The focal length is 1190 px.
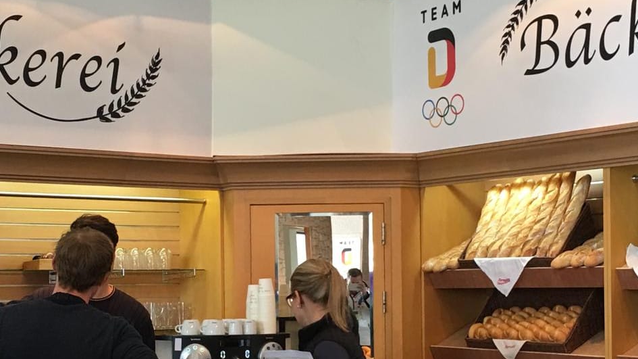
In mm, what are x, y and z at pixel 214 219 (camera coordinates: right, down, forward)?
(-611, 232, 6939)

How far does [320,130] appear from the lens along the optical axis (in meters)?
6.80

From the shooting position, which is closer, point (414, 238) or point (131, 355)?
point (131, 355)

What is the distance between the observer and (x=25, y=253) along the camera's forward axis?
6.59 metres

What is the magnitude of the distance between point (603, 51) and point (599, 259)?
1.00m

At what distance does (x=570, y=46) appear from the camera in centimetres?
591

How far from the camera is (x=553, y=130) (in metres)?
5.97

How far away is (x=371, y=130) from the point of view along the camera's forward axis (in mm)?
6882

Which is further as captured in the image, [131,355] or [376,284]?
[376,284]

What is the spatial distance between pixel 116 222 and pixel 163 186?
0.41m

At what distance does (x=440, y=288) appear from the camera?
6886 mm

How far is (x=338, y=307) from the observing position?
14.1 feet

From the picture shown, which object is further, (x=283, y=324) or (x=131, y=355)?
(x=283, y=324)

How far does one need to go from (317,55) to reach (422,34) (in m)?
0.61

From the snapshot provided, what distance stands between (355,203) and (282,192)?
0.42 metres

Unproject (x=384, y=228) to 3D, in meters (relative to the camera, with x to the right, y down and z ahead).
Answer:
(0.37, 0.28, 6.80)

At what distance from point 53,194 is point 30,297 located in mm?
2768

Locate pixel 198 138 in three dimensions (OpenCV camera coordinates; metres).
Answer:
(-0.69, -0.24, 6.79)

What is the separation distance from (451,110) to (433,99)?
0.55 ft

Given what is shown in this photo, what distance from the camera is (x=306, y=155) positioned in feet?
22.1

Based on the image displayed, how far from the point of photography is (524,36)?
6.19 m
